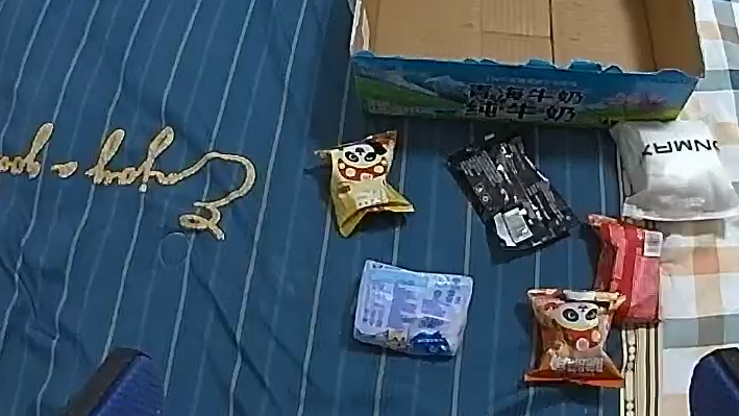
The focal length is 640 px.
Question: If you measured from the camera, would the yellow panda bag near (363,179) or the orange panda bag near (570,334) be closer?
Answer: That's the orange panda bag.

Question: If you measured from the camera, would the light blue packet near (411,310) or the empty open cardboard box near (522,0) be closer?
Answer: That's the light blue packet.

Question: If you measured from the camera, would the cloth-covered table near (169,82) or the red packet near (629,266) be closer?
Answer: That's the red packet.

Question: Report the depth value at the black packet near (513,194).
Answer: The black packet near (513,194) sits about 61.4 cm away.

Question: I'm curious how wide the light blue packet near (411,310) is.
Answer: roughly 9.7 cm

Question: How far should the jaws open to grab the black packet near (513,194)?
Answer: Just about 7.6 cm.

